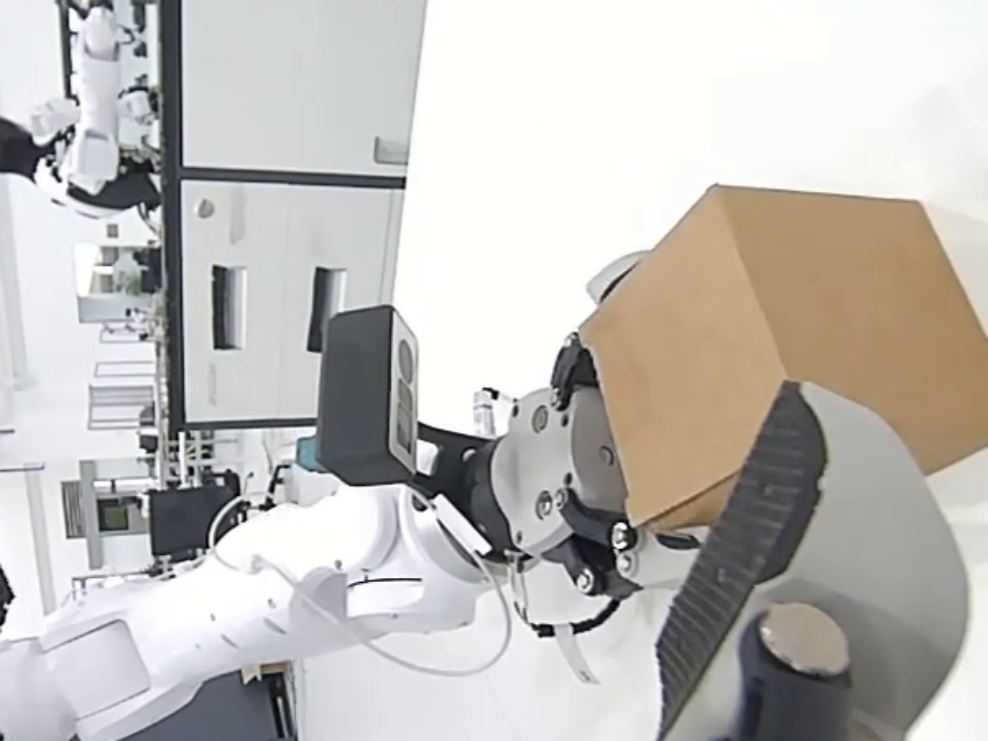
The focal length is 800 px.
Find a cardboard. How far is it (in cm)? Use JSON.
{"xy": [760, 289], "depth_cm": 21.3}
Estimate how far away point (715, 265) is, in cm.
22.5
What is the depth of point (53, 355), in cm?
634.0
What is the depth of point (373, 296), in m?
1.050
